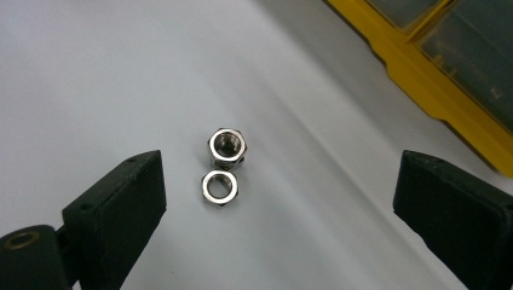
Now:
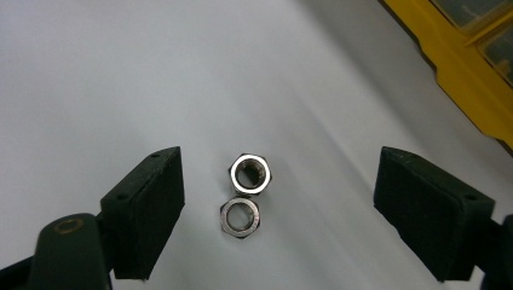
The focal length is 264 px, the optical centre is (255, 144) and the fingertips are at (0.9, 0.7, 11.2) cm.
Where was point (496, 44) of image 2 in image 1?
[431, 41]
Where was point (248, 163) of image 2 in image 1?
[225, 136]
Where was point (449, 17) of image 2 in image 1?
[389, 20]
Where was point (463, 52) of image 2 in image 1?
[405, 48]
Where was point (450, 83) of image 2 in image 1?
[399, 76]
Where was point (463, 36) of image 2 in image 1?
[402, 35]
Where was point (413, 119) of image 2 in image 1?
[369, 105]
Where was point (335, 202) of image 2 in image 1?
[306, 173]
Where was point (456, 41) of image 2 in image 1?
[398, 40]
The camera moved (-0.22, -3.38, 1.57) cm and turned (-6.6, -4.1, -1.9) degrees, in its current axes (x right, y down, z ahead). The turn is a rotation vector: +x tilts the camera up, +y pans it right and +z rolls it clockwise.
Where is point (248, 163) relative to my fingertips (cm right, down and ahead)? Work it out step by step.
In image 1: (225, 136)
Lens distortion: small
Corrected for the turn = (225, 136) rotated by (6.6, 4.1, 1.9) degrees = (245, 105)
Shift in y = 105 - 163 = -58 px
Pixels from centre = 105 - 144 = -39 px
Depth = (focal length × move down - pixels from centre × move ahead) / shift = (264 × (-3.38) - (-39) × 1.57) / (-58) = (-892.32 - (-61.23)) / (-58) = -831.09 / (-58) = 14.3 cm
Right of the camera = (x - centre x) × depth / focal length = (248 - 255) × 14.3 / 264 = -0.4 cm
Down from the camera = (y - centre y) × depth / focal length = (163 - 144) × 14.3 / 264 = 1.0 cm
From the fingertips = (right, down, depth) - fingertips = (-0.4, 1.0, 14.3) - (0.9, 0.7, 11.2) = (-1.3, 0.3, 3.1) cm
Would closing now pinch that exact spot? no
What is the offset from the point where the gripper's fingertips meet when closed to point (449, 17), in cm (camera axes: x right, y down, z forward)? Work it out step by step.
In image 1: (389, 20)
Lens distortion: small
Corrected for the turn = (389, 20) rotated by (6.6, 4.1, 1.9) degrees = (429, -20)
Shift in y = -20 - 17 = -37 px
Pixels from centre = -20 - 144 = -164 px
Depth = (focal length × move down - pixels from centre × move ahead) / shift = (264 × (-3.38) - (-164) × 1.57) / (-37) = (-892.32 - (-257.48)) / (-37) = -634.84 / (-37) = 17.2 cm
Right of the camera ≈ 12.8 cm
Down from the camera ≈ -8.4 cm
From the fingertips = (right, down, depth) - fingertips = (12.8, -8.4, 17.2) - (0.9, 0.7, 11.2) = (11.9, -9.1, 6.0) cm
Would closing now pinch that exact spot? no
